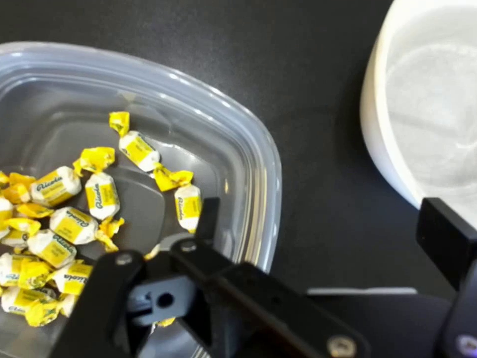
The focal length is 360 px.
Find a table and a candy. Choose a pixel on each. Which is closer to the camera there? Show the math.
Table: at (320, 99), depth: about 24.7 cm
Candy: at (55, 246), depth: about 20.9 cm
Depths: 20.9 < 24.7
Closer to the camera: candy
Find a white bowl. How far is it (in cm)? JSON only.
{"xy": [449, 99], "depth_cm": 24.9}
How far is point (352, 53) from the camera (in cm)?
25.2
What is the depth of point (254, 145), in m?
0.20
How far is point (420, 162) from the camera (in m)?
0.24
